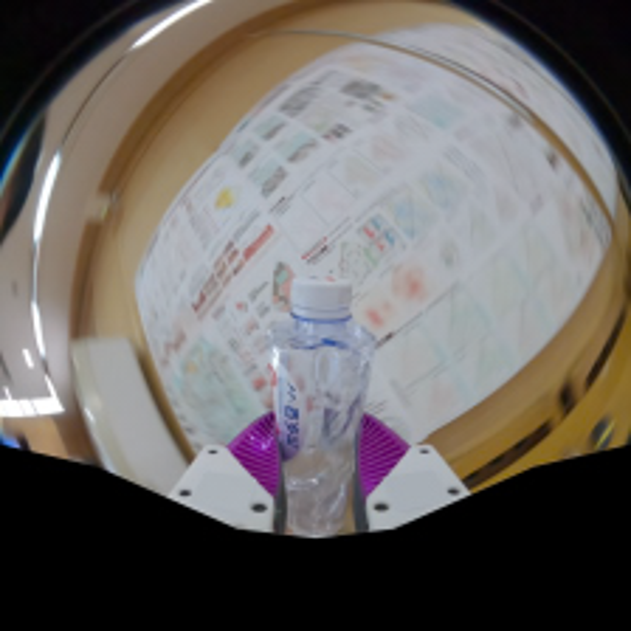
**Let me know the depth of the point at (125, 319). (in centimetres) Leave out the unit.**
113.1

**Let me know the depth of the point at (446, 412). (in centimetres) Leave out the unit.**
44.2

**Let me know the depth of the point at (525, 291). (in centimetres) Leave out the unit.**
36.7

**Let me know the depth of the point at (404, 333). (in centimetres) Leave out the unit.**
48.8

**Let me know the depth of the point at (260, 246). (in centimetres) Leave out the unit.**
65.3

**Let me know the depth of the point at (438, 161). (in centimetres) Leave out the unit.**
43.5

